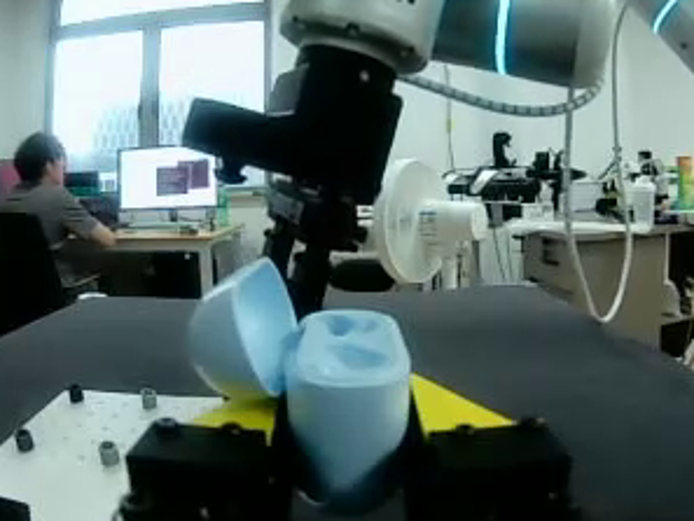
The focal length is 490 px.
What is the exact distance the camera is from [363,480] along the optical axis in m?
0.095

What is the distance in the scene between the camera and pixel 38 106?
2.707 meters

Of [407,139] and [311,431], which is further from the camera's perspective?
[407,139]

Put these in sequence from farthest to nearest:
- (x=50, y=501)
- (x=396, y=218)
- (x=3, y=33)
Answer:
(x=3, y=33)
(x=396, y=218)
(x=50, y=501)

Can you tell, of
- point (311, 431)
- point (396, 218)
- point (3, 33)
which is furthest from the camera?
point (3, 33)

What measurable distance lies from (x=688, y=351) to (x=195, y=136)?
1.813 m

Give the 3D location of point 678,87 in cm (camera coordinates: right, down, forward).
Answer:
(225.7, -108.6, 261.6)

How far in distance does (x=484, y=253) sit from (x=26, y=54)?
3.153 metres

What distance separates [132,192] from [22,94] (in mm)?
1327

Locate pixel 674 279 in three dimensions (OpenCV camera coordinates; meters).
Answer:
(1.227, 0.110, 1.560)

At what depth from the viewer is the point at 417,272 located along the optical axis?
4.121 feet

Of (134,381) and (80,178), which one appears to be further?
(80,178)

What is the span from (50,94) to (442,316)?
3.231 meters

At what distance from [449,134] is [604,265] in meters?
1.565

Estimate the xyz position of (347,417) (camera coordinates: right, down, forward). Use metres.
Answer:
(0.000, 0.030, 0.091)

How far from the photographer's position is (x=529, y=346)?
17.23 inches

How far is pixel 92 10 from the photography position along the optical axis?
269.3cm

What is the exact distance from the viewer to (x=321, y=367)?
9.5cm

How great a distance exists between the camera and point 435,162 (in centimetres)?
278.7

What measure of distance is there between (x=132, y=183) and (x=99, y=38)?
1250 mm

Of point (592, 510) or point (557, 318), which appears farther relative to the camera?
point (557, 318)

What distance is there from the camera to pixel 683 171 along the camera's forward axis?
4.684ft

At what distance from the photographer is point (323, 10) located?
0.237m
